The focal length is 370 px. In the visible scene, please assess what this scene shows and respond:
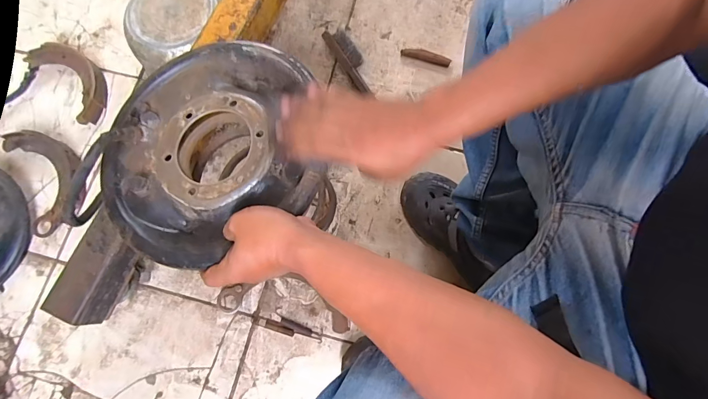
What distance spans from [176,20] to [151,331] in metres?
0.568

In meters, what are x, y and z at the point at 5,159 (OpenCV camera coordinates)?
(-0.687, -0.079, 0.731)

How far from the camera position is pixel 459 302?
26.6 cm

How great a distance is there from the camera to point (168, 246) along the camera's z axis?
393mm

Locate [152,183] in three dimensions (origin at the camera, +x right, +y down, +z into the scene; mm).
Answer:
(-229, -18, 421)

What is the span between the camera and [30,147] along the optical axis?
28.83 inches

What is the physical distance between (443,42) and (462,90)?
53.5 centimetres

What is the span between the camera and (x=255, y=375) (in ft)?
2.112

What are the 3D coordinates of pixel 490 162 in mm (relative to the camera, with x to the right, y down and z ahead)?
(187, -51, 508)

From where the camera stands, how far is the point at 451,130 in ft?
1.151

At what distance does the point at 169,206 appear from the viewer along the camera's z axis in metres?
0.418

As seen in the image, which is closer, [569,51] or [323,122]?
[569,51]

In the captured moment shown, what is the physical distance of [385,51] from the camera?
80.8cm

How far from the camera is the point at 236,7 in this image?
0.641m

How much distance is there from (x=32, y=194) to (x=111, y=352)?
0.350m

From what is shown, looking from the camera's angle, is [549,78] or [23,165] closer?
[549,78]

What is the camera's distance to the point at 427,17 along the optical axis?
2.724 feet

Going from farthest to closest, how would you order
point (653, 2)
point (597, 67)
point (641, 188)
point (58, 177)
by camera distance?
1. point (58, 177)
2. point (641, 188)
3. point (597, 67)
4. point (653, 2)

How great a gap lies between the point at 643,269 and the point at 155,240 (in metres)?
0.442

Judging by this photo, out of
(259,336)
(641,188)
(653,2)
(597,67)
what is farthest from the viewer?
(259,336)

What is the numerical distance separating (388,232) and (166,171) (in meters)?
0.406

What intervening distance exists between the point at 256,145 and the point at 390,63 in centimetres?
48.6

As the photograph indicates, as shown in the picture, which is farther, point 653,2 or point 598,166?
point 598,166
